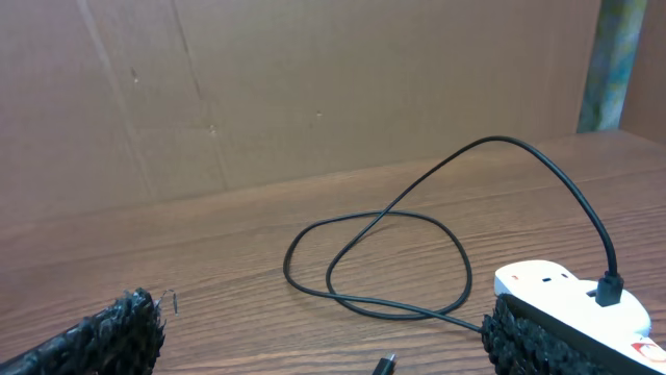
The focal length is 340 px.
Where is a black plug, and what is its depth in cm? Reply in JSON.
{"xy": [611, 282], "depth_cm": 14.8}
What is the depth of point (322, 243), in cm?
43.2
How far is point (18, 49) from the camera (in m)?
0.53
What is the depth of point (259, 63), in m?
0.55
